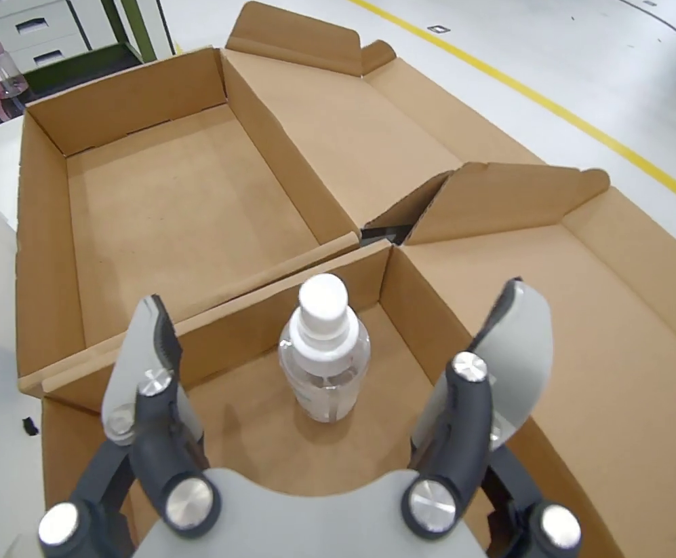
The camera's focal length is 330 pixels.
* **nearest to cam (pixel 104,84|pixel 630,246):** pixel 630,246
* **the cardboard box at 614,343 z-depth (cm):** 21
* **pixel 31,237 compared to pixel 294,489, nearer:** pixel 294,489
